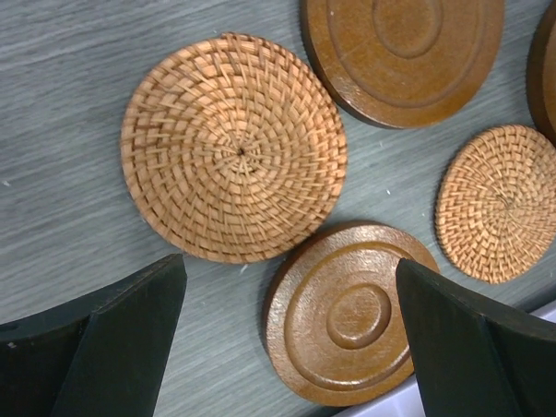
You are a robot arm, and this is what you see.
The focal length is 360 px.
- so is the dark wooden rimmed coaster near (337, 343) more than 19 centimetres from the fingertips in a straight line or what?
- No.
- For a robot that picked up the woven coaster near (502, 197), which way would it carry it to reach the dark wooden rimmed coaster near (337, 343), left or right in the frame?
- Left.
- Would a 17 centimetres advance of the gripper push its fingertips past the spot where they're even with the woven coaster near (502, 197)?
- Yes.
